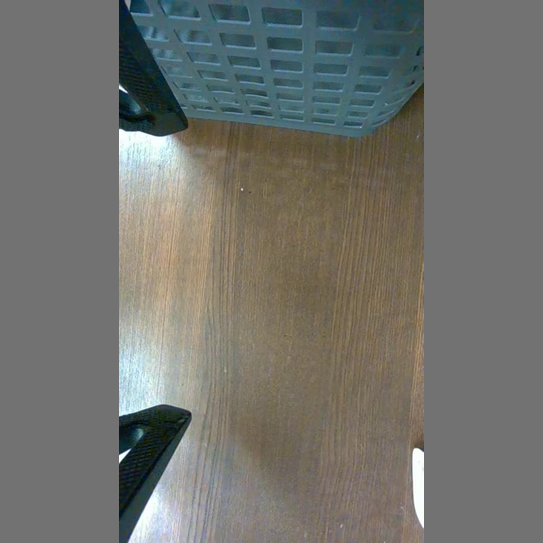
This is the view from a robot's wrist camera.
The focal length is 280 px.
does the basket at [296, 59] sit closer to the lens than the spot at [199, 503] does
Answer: yep
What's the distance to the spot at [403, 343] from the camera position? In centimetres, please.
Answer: around 34.9 centimeters
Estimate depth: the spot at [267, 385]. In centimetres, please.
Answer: around 36.5 centimeters
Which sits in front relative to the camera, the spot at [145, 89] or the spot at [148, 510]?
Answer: the spot at [145, 89]
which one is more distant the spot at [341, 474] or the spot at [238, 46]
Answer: the spot at [341, 474]
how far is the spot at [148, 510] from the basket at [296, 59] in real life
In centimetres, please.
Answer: around 56.0 centimeters
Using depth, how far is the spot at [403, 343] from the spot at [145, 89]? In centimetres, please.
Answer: around 37.0 centimeters
